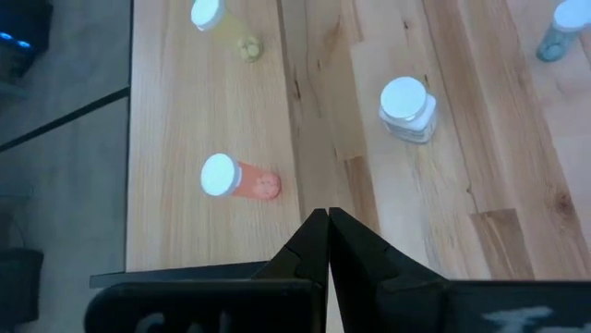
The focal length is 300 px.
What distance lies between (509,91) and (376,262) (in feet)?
1.073

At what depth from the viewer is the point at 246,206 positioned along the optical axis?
0.800 ft

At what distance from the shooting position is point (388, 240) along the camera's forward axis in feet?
1.089

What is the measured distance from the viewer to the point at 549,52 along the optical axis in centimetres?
28.4

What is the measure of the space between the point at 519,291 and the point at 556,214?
31.8cm

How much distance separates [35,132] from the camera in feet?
7.550

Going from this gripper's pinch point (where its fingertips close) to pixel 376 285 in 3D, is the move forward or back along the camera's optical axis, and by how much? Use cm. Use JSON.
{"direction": "back", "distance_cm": 5.1}

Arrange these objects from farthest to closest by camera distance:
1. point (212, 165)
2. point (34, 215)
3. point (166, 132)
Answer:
point (34, 215) → point (166, 132) → point (212, 165)

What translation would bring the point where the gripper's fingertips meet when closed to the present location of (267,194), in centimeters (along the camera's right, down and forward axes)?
(-3.3, -0.1, 11.3)

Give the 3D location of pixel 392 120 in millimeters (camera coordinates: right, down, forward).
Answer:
(89, -46, 282)

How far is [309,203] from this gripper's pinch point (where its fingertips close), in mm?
272

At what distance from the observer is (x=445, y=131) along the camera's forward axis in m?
0.325

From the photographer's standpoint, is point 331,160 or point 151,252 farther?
point 331,160

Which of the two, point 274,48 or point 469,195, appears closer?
point 274,48

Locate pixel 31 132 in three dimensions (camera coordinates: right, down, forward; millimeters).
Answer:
(-2090, -290, 2319)

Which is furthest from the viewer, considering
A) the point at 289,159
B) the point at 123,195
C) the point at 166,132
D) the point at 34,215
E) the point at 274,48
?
the point at 34,215

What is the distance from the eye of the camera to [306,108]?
16.00 inches

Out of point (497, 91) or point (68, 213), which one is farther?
point (68, 213)

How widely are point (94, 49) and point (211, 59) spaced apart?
7.757ft

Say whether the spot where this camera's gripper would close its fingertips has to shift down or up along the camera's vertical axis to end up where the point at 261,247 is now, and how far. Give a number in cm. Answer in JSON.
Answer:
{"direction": "down", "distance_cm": 4.1}

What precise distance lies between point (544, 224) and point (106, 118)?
221.6cm

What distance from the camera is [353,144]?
1.210 feet

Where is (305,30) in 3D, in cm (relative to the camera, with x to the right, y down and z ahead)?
(1.0, -20.0, 43.0)

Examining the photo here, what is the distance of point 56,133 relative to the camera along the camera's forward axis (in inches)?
84.31

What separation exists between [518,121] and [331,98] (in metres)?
0.207

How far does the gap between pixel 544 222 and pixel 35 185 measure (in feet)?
9.330

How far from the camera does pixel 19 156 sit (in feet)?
7.620
